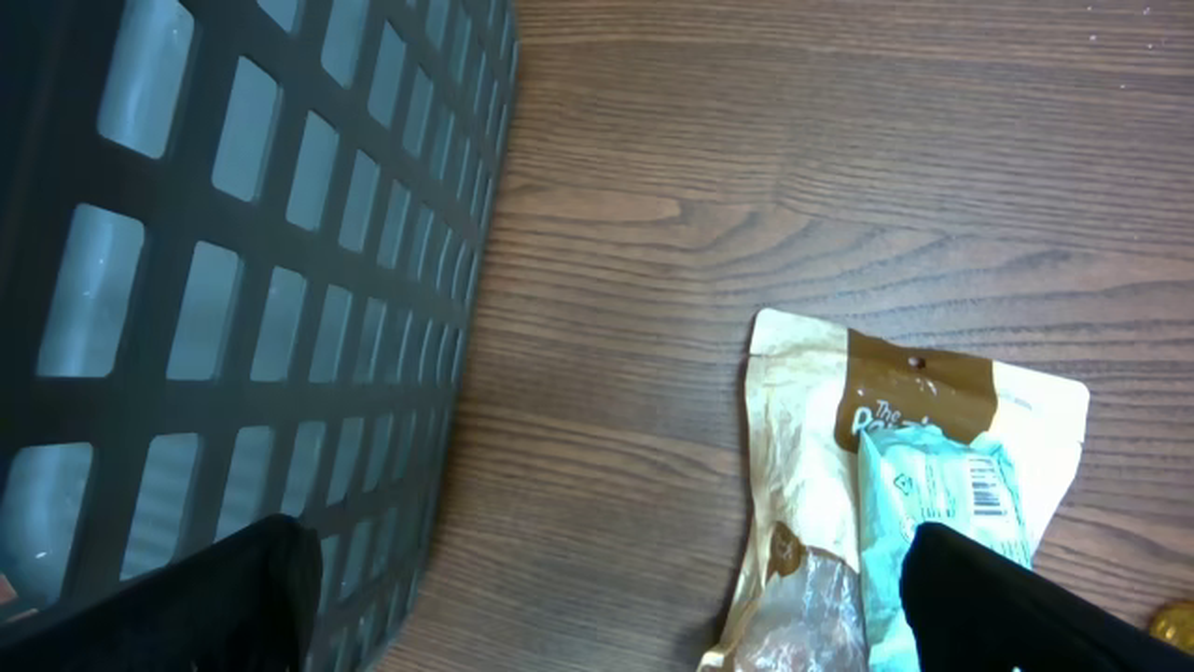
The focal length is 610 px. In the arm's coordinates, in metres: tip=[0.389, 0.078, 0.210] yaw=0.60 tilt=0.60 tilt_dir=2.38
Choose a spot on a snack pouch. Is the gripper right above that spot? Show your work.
Snack pouch: pixel (840, 385)
Spot straight below the gripper: (656, 457)
Gap right in the picture ≈ 0.084 m
Gap up in the picture ≈ 0.034 m
Picture right, in the arm's axes = (cos(yaw), sin(yaw)) = (cos(0.60), sin(0.60)) = (0.825, 0.565)
Picture up, in the arm's axes = (-sin(yaw), cos(yaw)) = (-0.565, 0.825)
Move = gap right * picture right + gap up * picture up = 0.084 * (0.825, 0.565) + 0.034 * (-0.565, 0.825) = (0.050, 0.076) m
New position = tip + move = (0.389, 0.078) + (0.050, 0.076) = (0.439, 0.154) m
Distance to move = sqrt(0.050^2 + 0.076^2) = 0.091 m
Lined up (within 0.02 m)? 0.091 >= 0.02, so no
